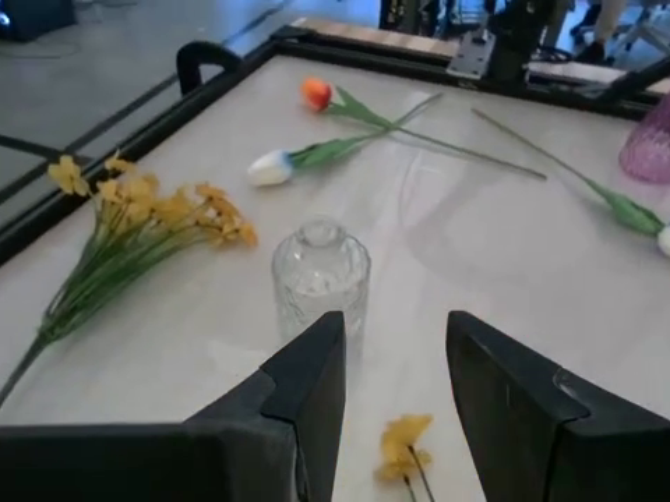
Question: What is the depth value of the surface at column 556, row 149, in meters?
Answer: Around 0.556 m.

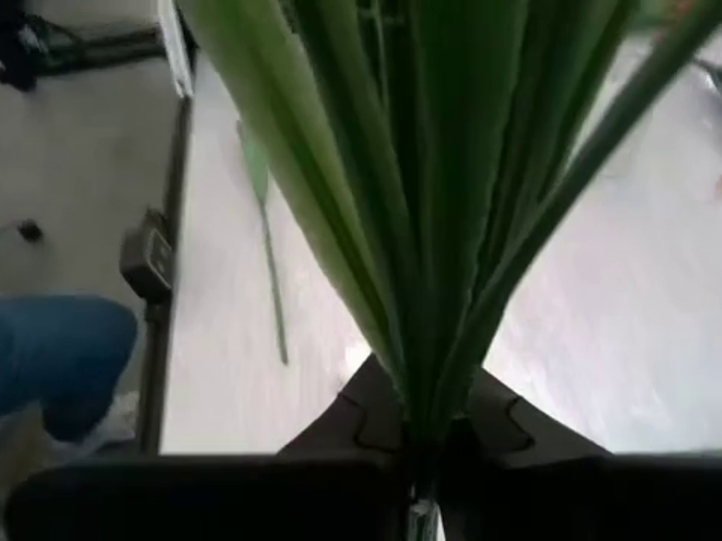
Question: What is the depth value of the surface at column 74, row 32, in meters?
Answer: Around 0.732 m.

